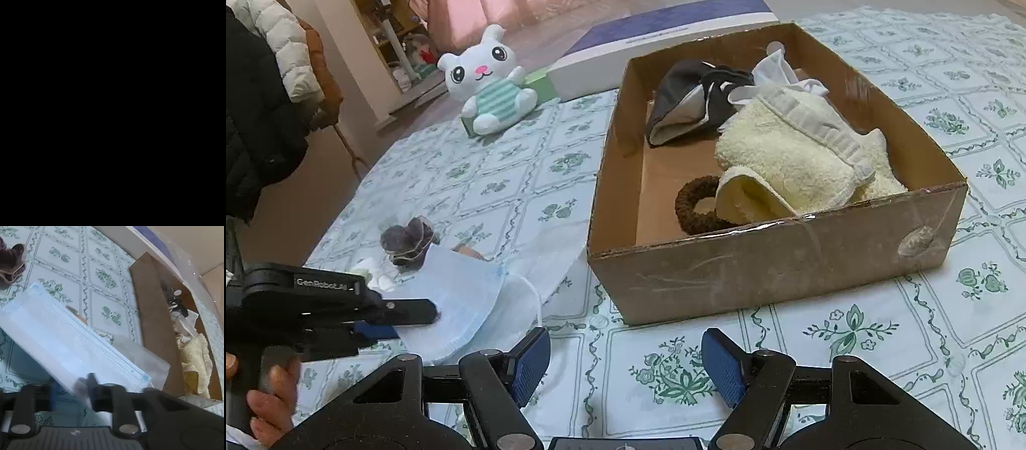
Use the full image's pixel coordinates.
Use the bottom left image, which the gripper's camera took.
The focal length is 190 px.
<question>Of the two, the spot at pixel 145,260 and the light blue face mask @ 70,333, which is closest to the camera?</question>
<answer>The light blue face mask @ 70,333.</answer>
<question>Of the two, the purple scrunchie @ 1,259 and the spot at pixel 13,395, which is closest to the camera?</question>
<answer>The spot at pixel 13,395.</answer>
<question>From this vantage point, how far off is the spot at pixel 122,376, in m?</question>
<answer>0.19 metres.</answer>
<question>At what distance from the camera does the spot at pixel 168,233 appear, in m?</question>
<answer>1.30 metres.</answer>
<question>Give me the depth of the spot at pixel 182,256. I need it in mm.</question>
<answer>1251 millimetres.</answer>
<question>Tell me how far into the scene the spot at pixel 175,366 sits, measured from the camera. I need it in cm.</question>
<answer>26 centimetres.</answer>
